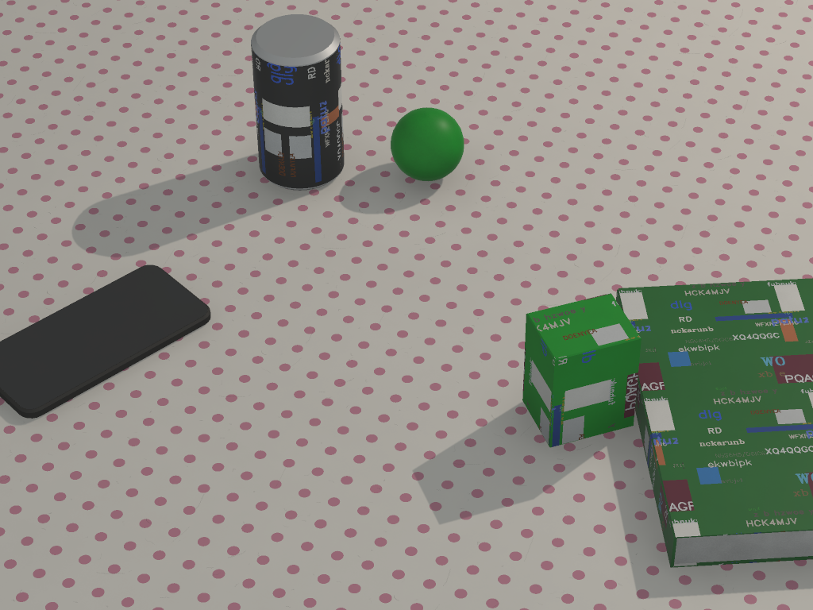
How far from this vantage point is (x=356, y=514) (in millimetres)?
1309

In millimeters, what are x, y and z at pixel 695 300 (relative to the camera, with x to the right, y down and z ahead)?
(202, -3, 1421)

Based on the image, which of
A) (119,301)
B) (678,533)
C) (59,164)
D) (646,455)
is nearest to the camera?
(678,533)

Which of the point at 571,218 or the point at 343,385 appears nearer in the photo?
the point at 343,385

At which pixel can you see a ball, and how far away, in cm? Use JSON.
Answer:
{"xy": [427, 144], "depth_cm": 153.2}

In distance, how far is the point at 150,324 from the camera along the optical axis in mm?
1436

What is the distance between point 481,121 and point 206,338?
32.7cm

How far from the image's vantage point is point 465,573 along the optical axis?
50.00 inches

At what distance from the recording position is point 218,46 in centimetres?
171.4

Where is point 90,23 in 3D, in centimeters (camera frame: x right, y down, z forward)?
(-27.0, -24.0, 174.2)

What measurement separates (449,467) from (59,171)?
44.0 cm

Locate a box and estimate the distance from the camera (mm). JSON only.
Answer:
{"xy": [580, 369], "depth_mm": 1314}

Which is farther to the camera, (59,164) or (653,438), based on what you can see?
(59,164)

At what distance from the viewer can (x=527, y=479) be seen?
1331 mm

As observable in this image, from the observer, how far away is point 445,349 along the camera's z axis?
4.682 feet

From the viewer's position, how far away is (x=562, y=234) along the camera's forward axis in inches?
59.91

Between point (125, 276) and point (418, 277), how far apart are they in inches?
8.34

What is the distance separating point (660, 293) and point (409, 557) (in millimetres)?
284

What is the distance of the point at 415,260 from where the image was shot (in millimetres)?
1501
